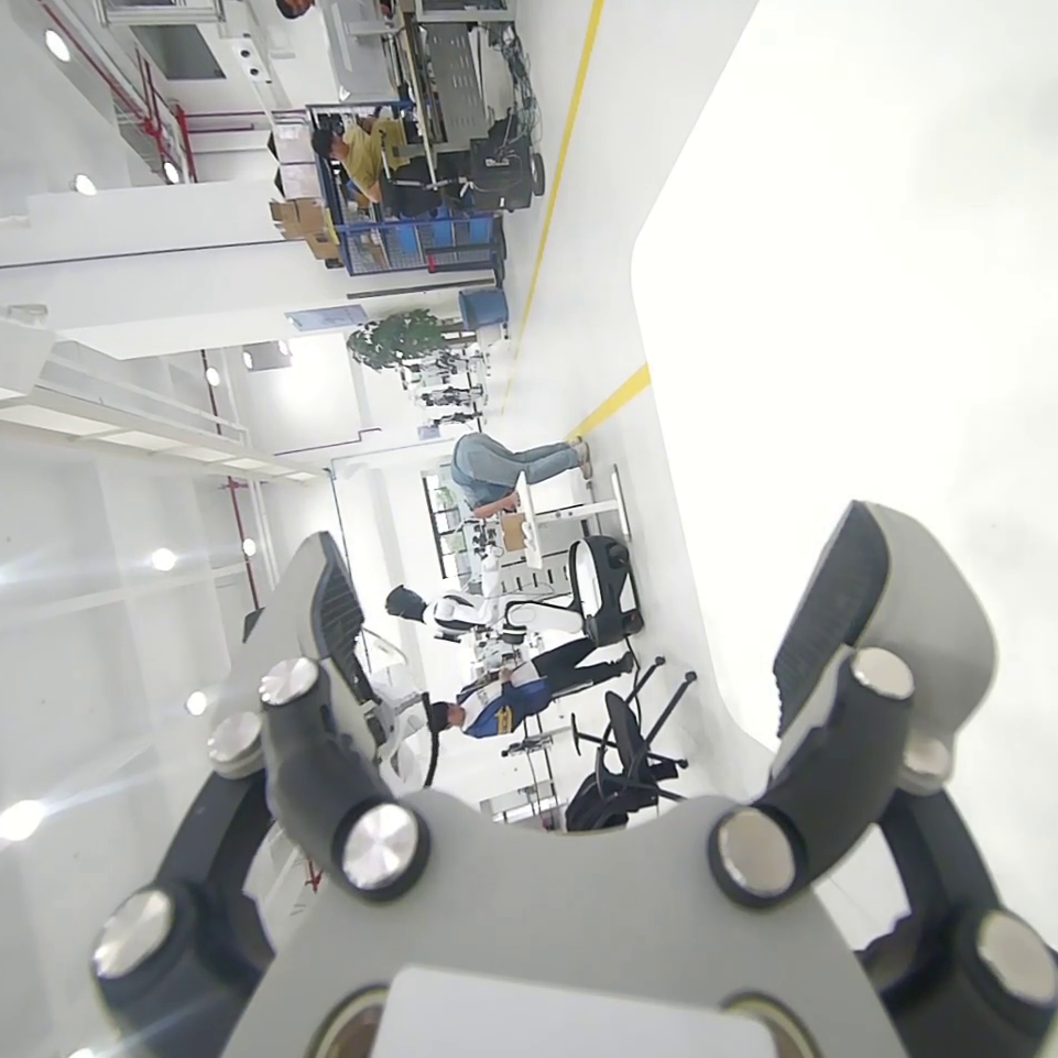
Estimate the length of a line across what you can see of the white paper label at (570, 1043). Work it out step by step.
Real span ≈ 3.5 cm
Opposite edges: (375, 1043), (772, 1043)
Span in the image = 772 - 375 = 397 px
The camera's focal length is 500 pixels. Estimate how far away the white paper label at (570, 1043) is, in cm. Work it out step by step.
Distance from the camera = focal length · real span / span in the image = 500 · 3.5 / 397 = 4.4 cm
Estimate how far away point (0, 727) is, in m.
3.118
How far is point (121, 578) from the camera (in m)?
4.348
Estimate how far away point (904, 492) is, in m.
0.289
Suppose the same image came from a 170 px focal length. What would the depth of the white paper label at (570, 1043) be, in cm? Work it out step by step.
Distance from the camera = focal length · real span / span in the image = 170 · 3.5 / 397 = 1.5 cm
